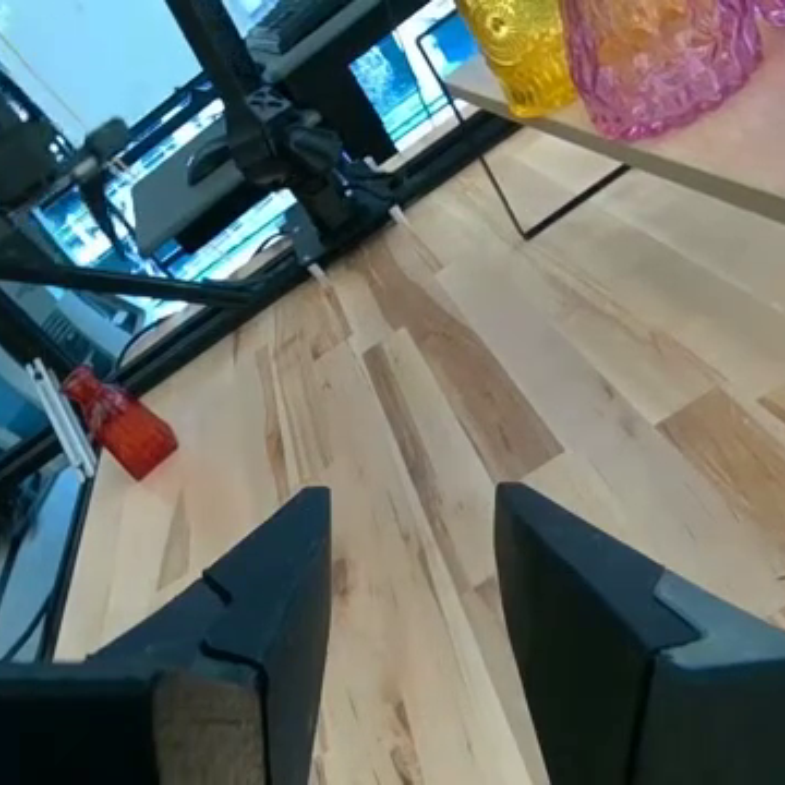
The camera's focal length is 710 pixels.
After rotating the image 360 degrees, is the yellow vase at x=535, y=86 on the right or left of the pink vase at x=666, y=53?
Left
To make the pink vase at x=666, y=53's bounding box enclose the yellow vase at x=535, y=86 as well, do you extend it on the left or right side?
Left
